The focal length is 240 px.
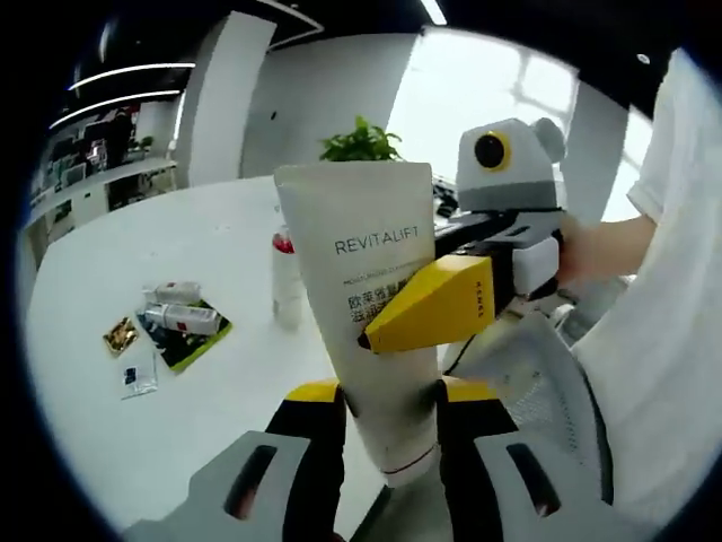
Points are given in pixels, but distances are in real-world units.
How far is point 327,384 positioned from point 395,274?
5.8 cm

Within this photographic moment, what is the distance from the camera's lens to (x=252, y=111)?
7.899 ft

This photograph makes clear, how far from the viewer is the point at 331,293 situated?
7.3cm

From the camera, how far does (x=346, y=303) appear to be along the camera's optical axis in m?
0.074

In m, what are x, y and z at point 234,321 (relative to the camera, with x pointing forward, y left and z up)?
(0.290, 0.215, -0.062)

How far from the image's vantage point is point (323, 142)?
3.026 feet

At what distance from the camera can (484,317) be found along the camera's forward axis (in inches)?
3.14

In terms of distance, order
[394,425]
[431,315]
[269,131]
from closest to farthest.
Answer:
[431,315], [394,425], [269,131]

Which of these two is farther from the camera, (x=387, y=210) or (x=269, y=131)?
(x=269, y=131)

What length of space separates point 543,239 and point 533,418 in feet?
0.577

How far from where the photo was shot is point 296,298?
298mm

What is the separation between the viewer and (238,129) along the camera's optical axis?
196.9 cm

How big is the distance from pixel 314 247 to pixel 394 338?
3.6 cm

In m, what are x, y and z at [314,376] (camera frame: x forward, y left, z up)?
(0.262, 0.084, -0.119)

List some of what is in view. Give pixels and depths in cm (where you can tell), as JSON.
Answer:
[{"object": "white desk", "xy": [137, 271]}, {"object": "white tube", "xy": [379, 378], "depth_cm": 8.6}]

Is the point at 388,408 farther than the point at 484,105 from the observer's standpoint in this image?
No

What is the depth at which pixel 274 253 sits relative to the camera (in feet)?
0.851

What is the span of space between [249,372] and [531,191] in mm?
321
